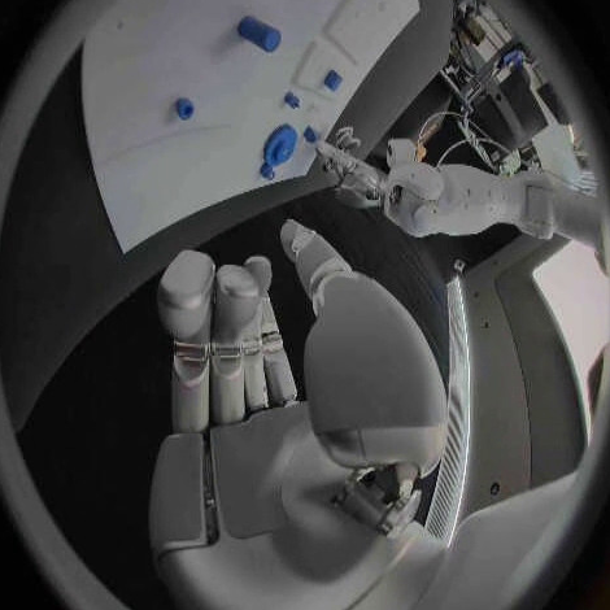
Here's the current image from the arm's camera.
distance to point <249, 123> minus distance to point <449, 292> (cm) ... -182
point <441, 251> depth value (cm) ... 209
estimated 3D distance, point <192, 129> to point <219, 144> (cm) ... 5
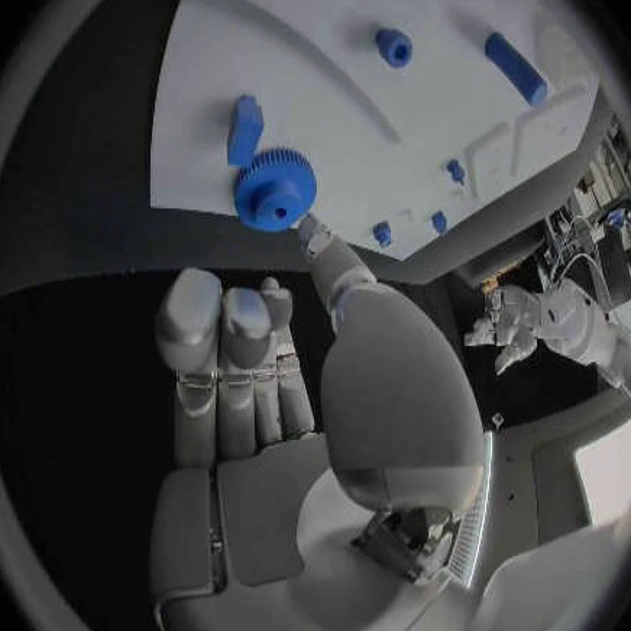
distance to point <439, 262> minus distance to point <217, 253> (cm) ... 30
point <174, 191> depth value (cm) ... 10
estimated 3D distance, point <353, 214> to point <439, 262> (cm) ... 43
